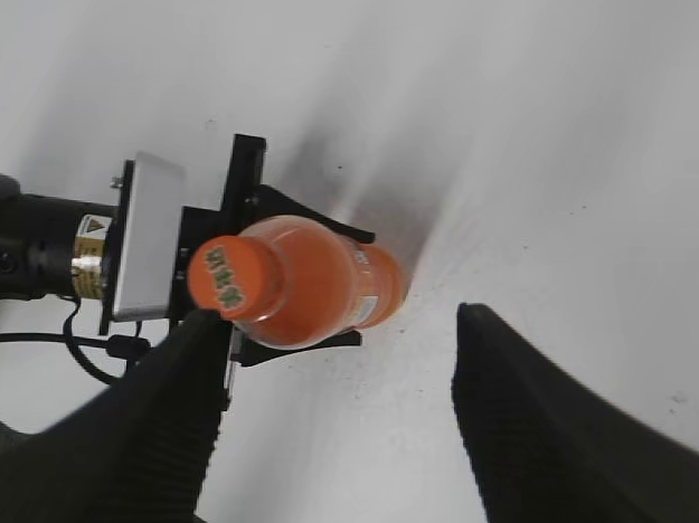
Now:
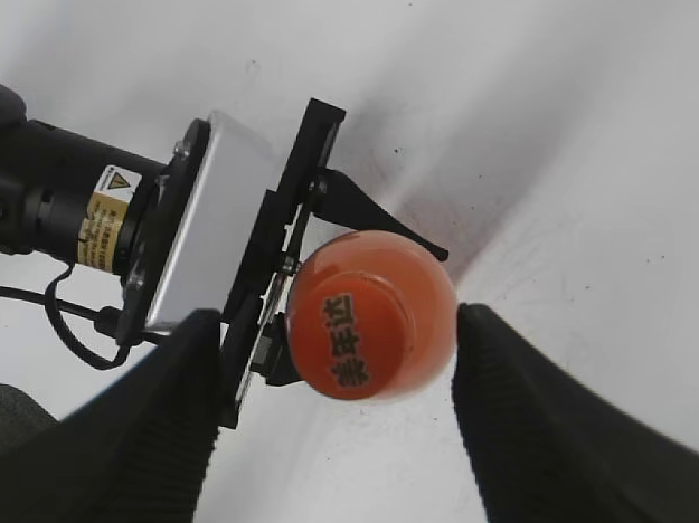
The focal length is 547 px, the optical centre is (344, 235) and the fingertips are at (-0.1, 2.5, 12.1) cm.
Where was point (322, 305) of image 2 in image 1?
[205, 257]
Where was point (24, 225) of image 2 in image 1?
[30, 272]
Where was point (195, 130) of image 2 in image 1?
[125, 168]
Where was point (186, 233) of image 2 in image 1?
[127, 247]
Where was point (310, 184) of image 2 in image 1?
[245, 201]
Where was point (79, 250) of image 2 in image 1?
[75, 284]
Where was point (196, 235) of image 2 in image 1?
[136, 248]
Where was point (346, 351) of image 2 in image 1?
[224, 283]
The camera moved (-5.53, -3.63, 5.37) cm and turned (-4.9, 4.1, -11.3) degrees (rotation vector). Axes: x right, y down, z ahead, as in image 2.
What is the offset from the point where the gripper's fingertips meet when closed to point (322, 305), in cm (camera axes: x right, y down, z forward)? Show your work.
In image 1: (205, 257)
Lens distortion: small
Corrected for the turn = (205, 257) rotated by (4.9, -4.1, 11.3) degrees = (165, 178)
Parallax in x = 165 - 322 = -157 px
Pixels from centre = 165 - 344 = -179 px
Depth = (focal length * move right - pixels from centre * move ahead) / parallax = (547 * (-5.53) - (-179) * 5.37) / (-157) = (-3024.91 - (-961.23)) / (-157) = -2063.68 / (-157) = 13.1 cm
Right of the camera = (x - centre x) * depth / focal length = (322 - 344) * 13.1 / 547 = -0.5 cm
Down from the camera = (y - centre y) * depth / focal length = (305 - 235) * 13.1 / 547 = 1.7 cm
Offset = (right, down, depth) - fingertips = (-0.5, 1.7, 13.1) - (-0.1, 2.5, 12.1) = (-0.4, -0.8, 1.0) cm
If I closed now, would that point be between the fingertips? maybe
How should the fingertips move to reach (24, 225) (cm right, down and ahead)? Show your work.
In image 1: (30, 272)
Lens distortion: small
Corrected for the turn = (30, 272) rotated by (4.9, -4.1, 11.3) degrees = (-22, 157)
Parallax in y = 157 - 225 = -68 px
Pixels from centre = 157 - 235 = -78 px
Depth = (focal length * move down - pixels from centre * move ahead) / parallax = (547 * (-3.63) - (-78) * 5.37) / (-68) = (-1985.61 - (-418.86)) / (-68) = -1566.75 / (-68) = 23.0 cm
Right of the camera = (x - centre x) * depth / focal length = (24 - 344) * 23.0 / 547 = -13.5 cm
Down from the camera = (y - centre y) * depth / focal length = (225 - 235) * 23.0 / 547 = -0.4 cm
Offset = (right, down, depth) - fingertips = (-13.5, -0.4, 23.0) - (-0.1, 2.5, 12.1) = (-13.4, -2.9, 10.9) cm
If I closed now, would that point be between the fingertips? no
